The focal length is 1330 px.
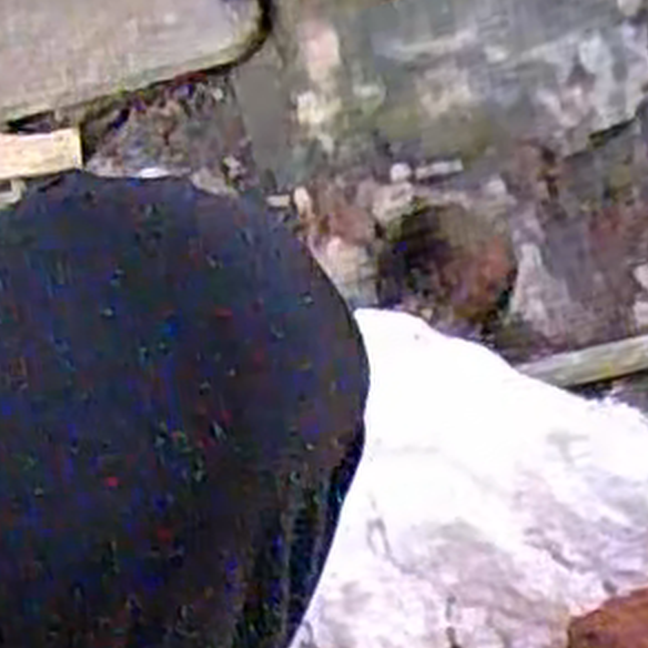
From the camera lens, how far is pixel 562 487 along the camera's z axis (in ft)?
2.683

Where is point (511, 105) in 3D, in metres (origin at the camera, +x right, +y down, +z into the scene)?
(0.119, -0.139, 0.909)

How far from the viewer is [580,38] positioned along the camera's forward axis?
0.932 metres

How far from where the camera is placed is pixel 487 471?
0.817m

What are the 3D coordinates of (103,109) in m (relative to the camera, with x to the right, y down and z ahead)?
(-0.150, -0.144, 0.909)

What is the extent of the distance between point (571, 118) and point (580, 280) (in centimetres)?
10.9

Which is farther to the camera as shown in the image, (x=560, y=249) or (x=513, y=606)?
(x=560, y=249)

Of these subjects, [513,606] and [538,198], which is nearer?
[513,606]

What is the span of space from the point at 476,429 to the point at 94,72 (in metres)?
0.350

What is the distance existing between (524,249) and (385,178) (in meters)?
0.102

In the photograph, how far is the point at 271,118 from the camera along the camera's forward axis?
92.1 centimetres

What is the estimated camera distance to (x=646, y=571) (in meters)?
0.808

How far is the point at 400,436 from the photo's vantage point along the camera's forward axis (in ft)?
2.655

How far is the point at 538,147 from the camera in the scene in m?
0.909

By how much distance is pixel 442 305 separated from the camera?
87.8 cm

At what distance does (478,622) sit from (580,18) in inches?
15.97

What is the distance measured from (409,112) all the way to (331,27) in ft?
0.250

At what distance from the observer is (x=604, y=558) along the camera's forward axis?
814 millimetres

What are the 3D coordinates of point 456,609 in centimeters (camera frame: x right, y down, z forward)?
(7.9, 17.1, 79.9)

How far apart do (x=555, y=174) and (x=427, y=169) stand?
84mm
